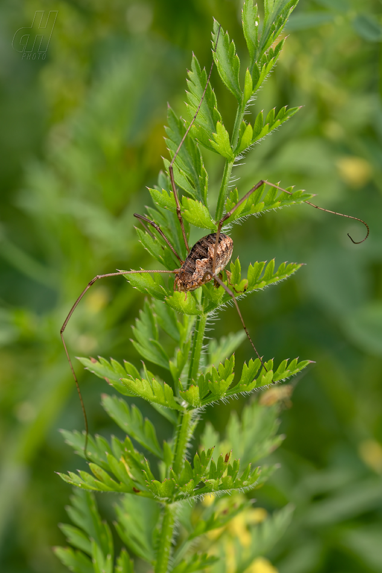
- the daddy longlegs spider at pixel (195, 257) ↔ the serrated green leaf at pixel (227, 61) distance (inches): 0.9
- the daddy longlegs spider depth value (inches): 3.8
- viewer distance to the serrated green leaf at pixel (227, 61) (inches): 3.4
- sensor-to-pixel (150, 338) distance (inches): 3.8
